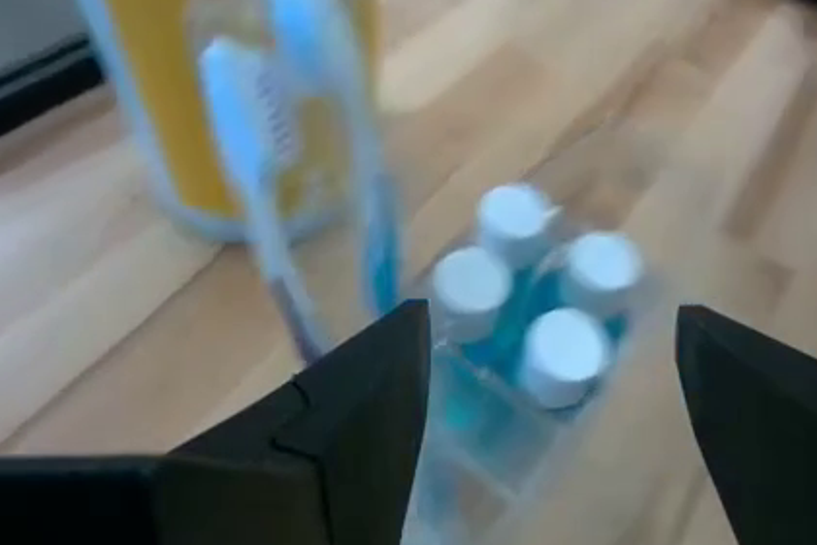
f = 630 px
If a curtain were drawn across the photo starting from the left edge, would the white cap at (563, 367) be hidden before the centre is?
no
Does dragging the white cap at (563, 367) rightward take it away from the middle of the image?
yes
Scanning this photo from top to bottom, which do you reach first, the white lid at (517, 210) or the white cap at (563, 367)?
the white lid
